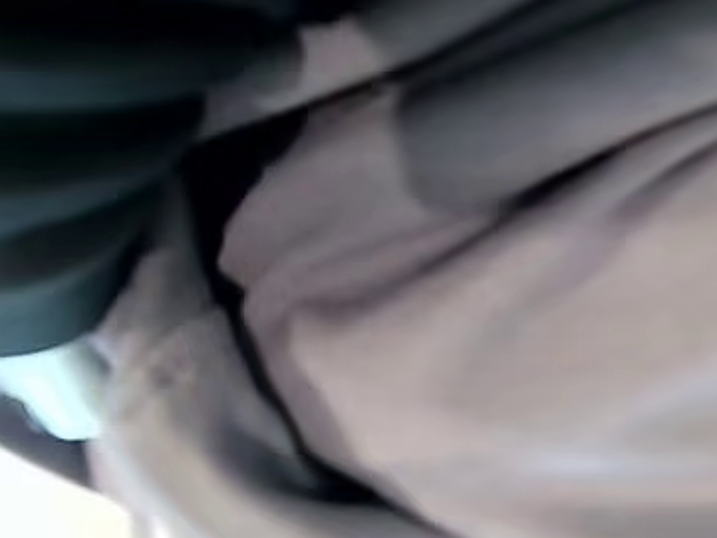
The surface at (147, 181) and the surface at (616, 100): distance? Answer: About 6.0 cm.
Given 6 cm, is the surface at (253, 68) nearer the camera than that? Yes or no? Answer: No.
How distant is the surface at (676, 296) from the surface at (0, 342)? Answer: Estimated: 10.3 cm.
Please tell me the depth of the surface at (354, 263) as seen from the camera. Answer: Its depth is about 9.1 cm.
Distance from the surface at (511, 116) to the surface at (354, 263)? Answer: Roughly 2.9 cm.
